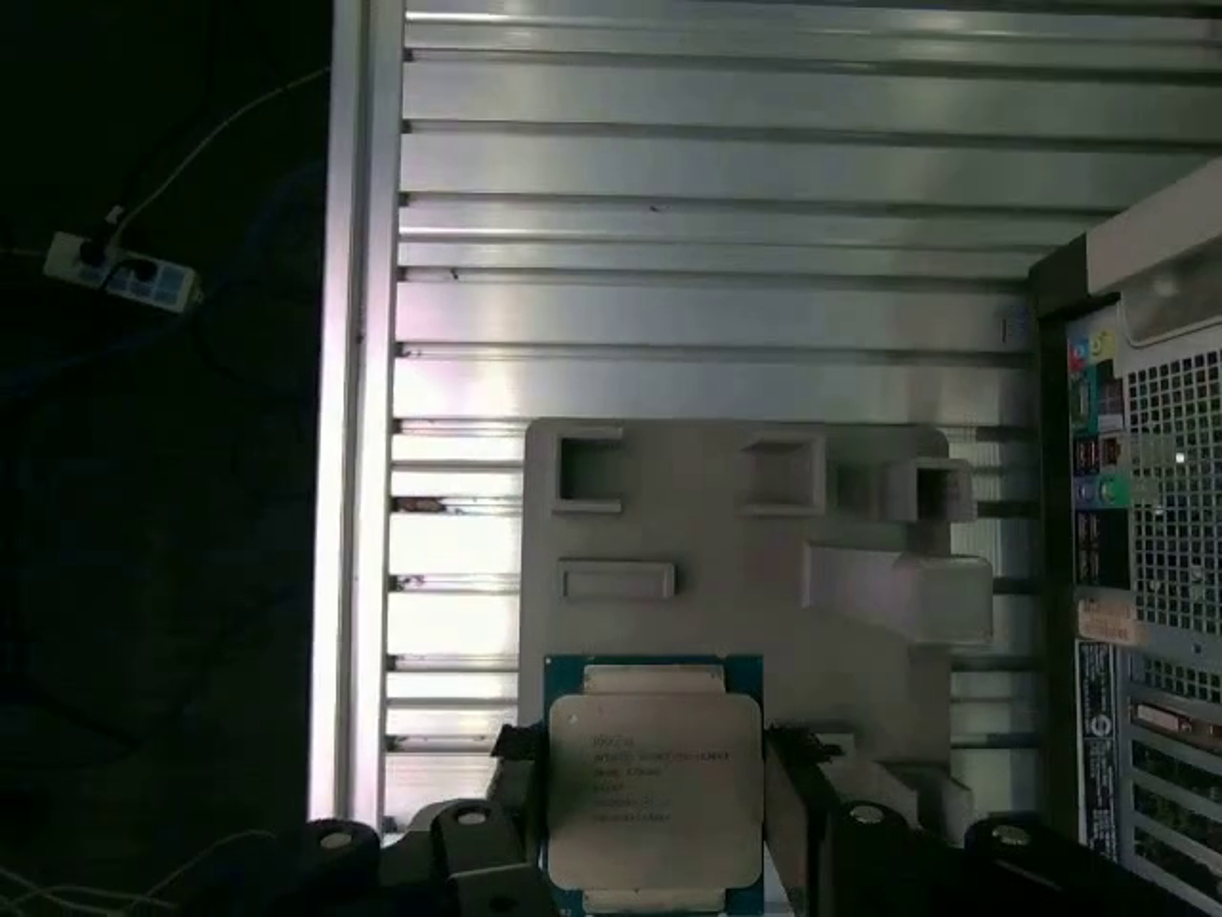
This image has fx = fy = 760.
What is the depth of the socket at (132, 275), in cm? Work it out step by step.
True size ≈ 24.3 cm
Endpoints: (48, 251), (198, 295)
Size in pixels = √((198 − 48)² + (295 − 251)²) = 156 px
Depth = focal length × true size / size in pixels = 760 × 24.3 / 156 = 118.4 cm
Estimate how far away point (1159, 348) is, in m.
0.32
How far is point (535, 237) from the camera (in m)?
0.40
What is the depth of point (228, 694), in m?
1.17
